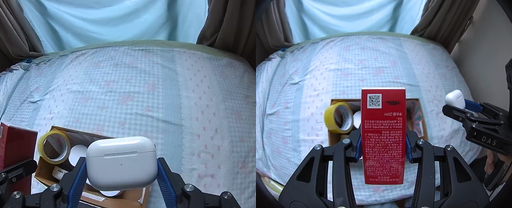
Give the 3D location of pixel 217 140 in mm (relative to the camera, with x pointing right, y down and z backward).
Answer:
(292, 106, -366)

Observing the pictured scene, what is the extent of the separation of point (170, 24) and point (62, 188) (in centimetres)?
99.4

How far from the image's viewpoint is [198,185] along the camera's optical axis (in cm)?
30.4

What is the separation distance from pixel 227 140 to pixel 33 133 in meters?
0.505

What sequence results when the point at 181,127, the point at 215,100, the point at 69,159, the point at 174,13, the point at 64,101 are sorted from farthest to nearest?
the point at 174,13, the point at 64,101, the point at 215,100, the point at 181,127, the point at 69,159

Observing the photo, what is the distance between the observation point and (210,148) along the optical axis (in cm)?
35.7

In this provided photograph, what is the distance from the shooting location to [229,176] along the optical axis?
11.60 inches

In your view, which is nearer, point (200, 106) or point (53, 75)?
point (200, 106)

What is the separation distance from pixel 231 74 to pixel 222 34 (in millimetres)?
251

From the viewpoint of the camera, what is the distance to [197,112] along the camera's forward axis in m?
0.430

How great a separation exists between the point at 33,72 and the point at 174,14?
991 mm

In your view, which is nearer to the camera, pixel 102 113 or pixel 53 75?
pixel 102 113

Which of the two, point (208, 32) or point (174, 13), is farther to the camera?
point (174, 13)

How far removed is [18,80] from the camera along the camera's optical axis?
72.9 cm

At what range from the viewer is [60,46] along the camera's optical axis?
1050mm

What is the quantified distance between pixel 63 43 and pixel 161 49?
850 millimetres

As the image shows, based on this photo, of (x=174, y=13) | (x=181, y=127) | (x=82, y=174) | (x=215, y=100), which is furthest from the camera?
(x=174, y=13)

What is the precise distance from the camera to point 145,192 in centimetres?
24.5

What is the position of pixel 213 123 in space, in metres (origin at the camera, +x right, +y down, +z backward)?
(0.291, 0.053, -0.401)

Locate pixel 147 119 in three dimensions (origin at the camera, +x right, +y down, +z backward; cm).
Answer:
(6.3, 5.1, -44.4)

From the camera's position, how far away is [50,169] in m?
0.338

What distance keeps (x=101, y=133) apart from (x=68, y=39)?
0.931 meters

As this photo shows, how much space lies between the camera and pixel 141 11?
2.462 ft
